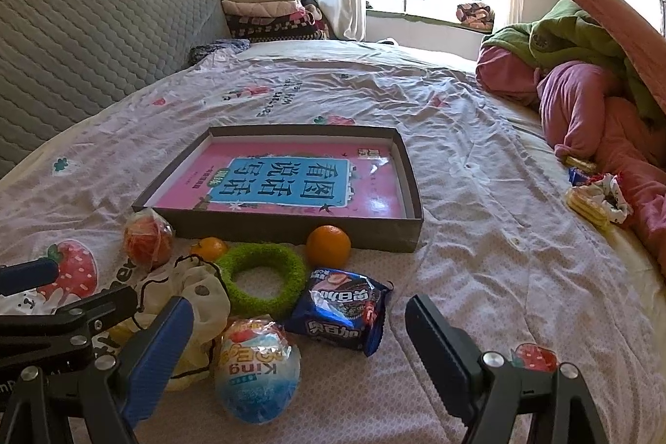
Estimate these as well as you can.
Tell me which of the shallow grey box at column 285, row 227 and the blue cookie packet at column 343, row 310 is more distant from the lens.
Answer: The shallow grey box
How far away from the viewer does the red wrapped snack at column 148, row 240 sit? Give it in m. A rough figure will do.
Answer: 0.23m
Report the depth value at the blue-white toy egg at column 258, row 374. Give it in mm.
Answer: 147mm
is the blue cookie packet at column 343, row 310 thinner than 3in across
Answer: Yes
